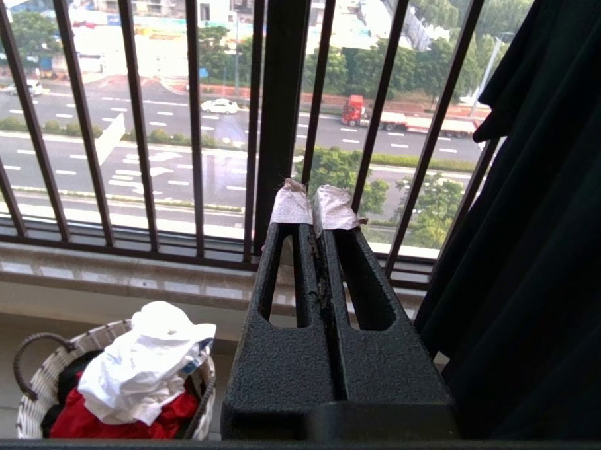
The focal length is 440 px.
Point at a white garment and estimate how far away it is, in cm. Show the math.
Position in the image: (136, 375)
Endpoints: (98, 417), (188, 320)
Apparent size = sqrt((188 - 98)^2 + (417 - 320)^2) = 132 px
Actual size ≈ 25.1 cm
Distance from the camera = focal length * actual size / apparent size = 440 * 25.1 / 132 = 83.7 cm
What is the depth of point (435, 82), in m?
0.832
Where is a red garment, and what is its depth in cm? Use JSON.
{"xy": [77, 424], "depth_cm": 82.9}
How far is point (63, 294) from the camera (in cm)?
127.8
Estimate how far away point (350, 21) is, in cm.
78.1
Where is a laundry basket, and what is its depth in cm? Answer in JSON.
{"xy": [38, 399], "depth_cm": 88.9}
